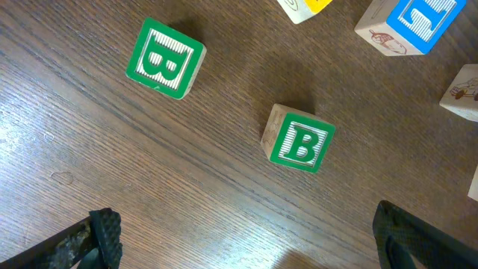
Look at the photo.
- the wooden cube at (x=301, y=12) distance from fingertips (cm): 11.0
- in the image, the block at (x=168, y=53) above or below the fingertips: above
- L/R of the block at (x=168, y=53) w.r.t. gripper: left
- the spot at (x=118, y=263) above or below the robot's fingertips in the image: below
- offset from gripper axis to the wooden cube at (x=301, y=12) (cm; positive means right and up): 3.4, 7.4
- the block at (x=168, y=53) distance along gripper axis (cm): 5.2
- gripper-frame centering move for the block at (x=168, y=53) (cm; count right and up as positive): -3.4, 5.6
